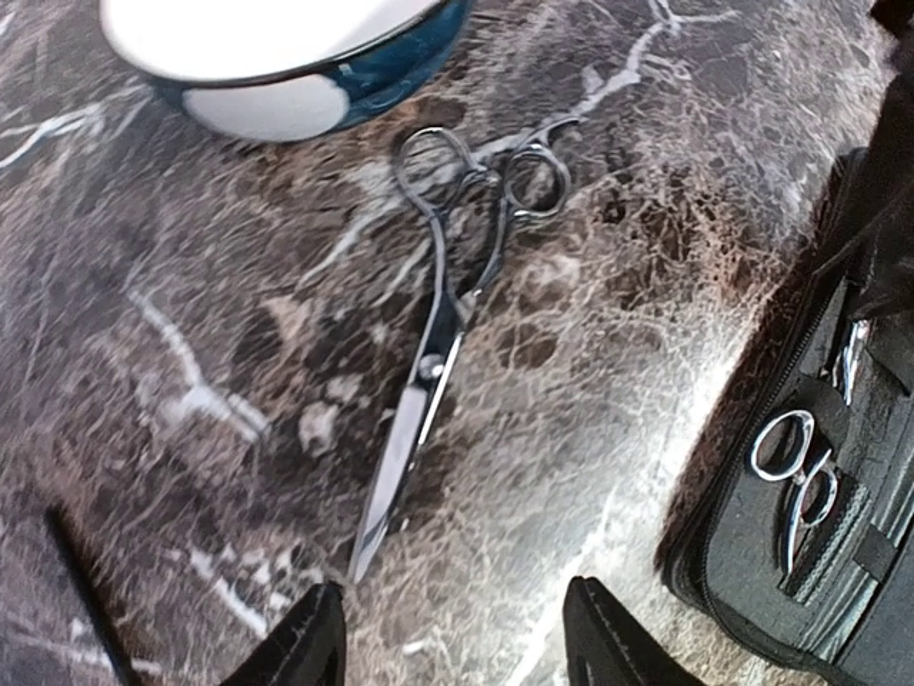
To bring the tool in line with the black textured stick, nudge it left.
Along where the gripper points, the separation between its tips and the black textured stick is 0.027 m.
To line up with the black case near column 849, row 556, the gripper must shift right.
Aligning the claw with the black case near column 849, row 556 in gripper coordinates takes 0.170 m right and 0.055 m down.
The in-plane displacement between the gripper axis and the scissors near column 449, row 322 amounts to 0.002 m left and 0.033 m up.
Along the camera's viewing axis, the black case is 0.145 m out.
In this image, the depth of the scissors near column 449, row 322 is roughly 0.148 m.
